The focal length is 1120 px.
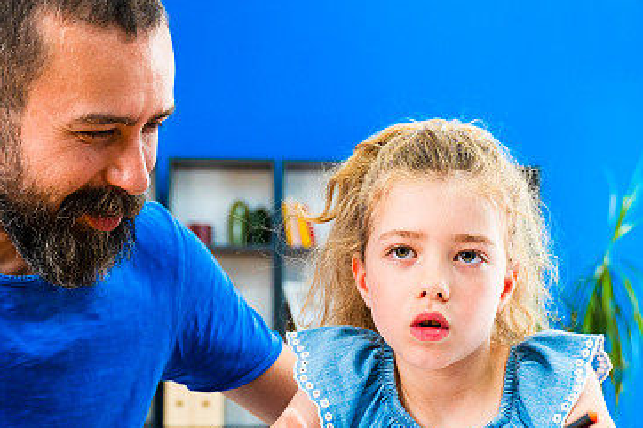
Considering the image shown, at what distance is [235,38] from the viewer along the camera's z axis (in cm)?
481

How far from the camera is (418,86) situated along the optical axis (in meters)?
4.88

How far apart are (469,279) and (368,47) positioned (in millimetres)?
3541

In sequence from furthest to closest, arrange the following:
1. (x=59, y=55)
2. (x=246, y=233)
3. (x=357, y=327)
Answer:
(x=246, y=233) > (x=357, y=327) > (x=59, y=55)

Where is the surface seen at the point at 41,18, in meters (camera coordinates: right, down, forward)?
(-0.36, -0.25, 1.45)

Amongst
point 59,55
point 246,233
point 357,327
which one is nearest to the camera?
point 59,55

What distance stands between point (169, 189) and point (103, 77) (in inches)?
123

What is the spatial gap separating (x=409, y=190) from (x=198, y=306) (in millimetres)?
470

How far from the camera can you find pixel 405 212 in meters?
1.49

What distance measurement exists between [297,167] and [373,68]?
1.93 feet

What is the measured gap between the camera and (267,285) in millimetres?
4503

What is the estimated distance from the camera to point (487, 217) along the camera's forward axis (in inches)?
58.5

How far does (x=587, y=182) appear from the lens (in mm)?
4906

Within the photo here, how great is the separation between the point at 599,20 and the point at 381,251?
12.5 ft

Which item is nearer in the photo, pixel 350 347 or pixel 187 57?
pixel 350 347

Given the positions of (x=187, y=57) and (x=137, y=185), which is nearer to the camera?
(x=137, y=185)

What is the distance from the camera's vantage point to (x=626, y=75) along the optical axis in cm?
500

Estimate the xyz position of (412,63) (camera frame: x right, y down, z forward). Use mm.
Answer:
(399, -655, 4892)

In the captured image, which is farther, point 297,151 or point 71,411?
point 297,151

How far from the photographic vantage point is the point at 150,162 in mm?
1536

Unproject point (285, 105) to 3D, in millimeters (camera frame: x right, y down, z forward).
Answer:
(-154, -459, 4791)

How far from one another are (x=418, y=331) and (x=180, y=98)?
3.44 metres

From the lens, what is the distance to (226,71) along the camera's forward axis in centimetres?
479
